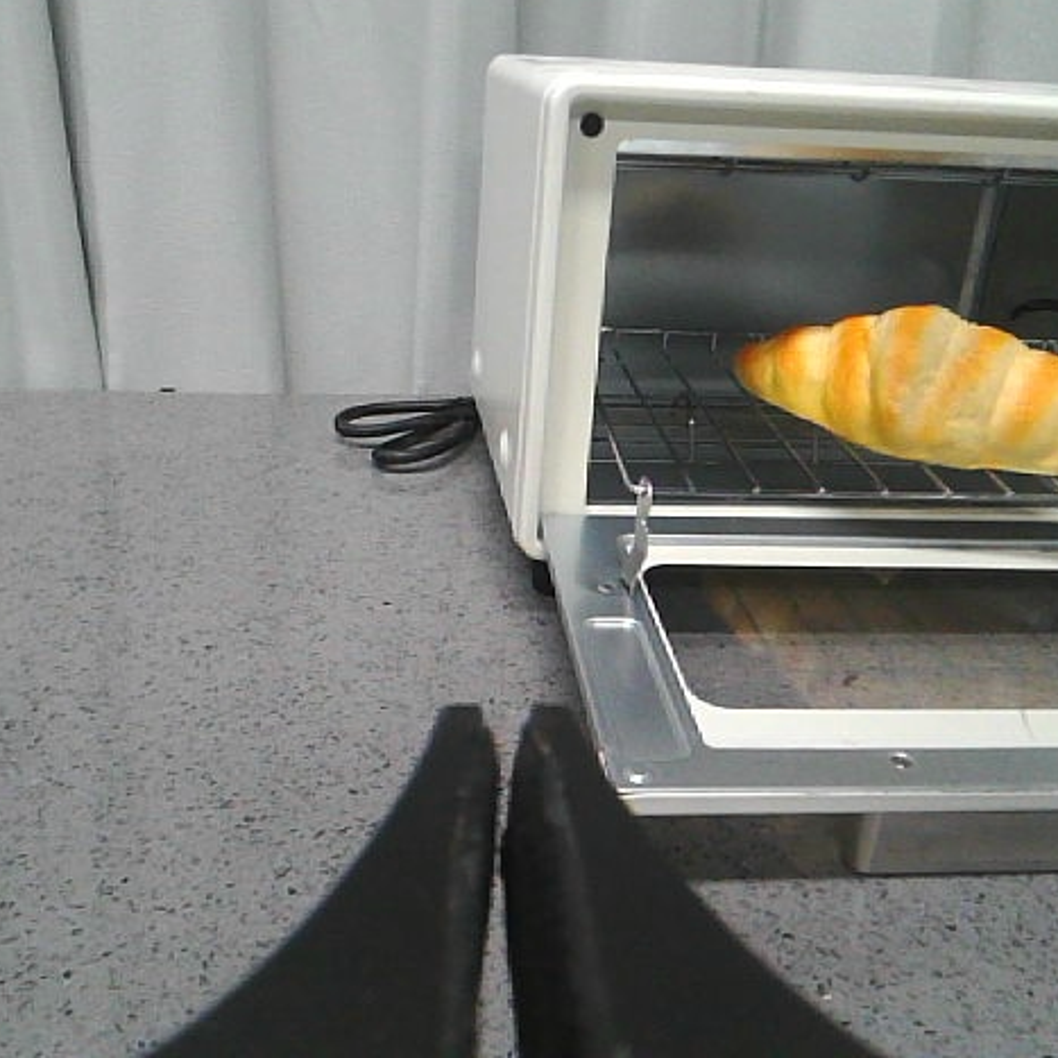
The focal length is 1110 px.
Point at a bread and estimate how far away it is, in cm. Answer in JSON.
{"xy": [918, 384], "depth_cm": 40.7}
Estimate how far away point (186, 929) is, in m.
0.29
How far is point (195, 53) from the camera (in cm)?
60.4
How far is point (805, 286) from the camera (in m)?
0.62
